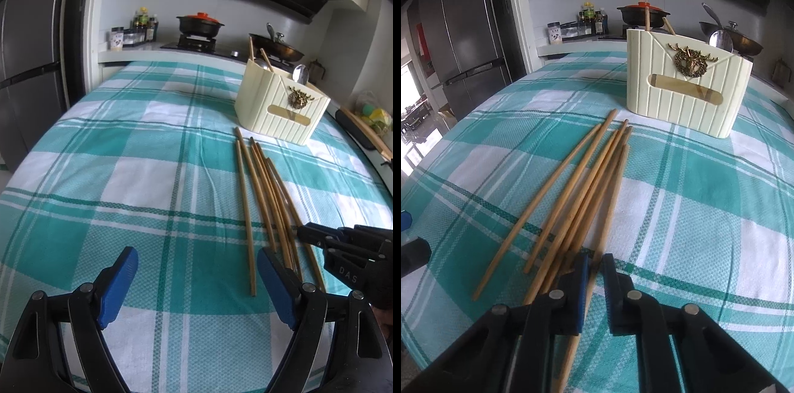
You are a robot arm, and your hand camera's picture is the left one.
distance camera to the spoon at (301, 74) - 30.8 centimetres
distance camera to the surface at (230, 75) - 59.2 centimetres
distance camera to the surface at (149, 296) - 13.3 centimetres
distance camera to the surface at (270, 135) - 33.0 centimetres
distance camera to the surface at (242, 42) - 89.4 centimetres
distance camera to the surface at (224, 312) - 13.3 centimetres
